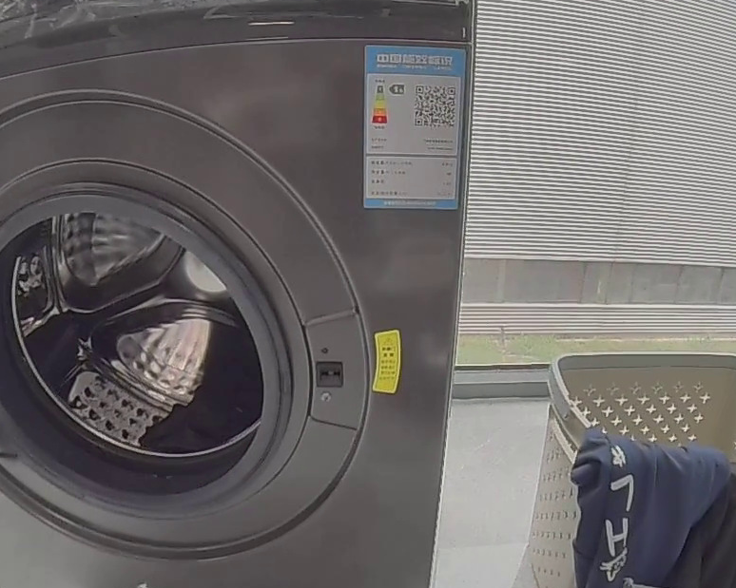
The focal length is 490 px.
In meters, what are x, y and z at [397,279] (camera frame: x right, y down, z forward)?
(0.022, -0.011, 0.366)

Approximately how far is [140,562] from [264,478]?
20.6 centimetres

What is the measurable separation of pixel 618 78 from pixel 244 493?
46.26 inches

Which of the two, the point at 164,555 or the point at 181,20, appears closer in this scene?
the point at 181,20

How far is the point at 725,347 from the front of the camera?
4.298ft

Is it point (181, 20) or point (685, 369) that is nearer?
point (181, 20)

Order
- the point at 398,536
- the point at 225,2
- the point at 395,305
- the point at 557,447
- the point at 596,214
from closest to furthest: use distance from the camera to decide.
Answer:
1. the point at 225,2
2. the point at 395,305
3. the point at 398,536
4. the point at 557,447
5. the point at 596,214

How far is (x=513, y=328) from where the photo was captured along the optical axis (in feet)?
4.148

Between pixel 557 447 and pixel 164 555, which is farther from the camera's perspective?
pixel 557 447

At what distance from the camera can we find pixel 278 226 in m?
0.360

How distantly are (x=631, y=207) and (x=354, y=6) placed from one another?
1097 mm

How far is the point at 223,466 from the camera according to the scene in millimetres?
474

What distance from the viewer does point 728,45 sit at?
3.341 ft

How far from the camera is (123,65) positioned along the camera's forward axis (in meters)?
0.311

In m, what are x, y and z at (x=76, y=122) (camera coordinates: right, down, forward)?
(-0.214, -0.131, 0.329)

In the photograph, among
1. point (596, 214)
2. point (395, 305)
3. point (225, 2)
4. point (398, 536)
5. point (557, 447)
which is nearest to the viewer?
point (225, 2)

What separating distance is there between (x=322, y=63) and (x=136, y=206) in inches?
6.67

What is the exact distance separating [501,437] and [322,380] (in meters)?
0.794

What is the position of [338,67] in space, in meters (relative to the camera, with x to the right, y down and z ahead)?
(-0.019, -0.150, 0.315)

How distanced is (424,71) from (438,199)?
0.088 metres

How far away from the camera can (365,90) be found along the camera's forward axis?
32.1cm

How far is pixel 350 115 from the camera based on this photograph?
32.6cm

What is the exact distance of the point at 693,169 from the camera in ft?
3.699
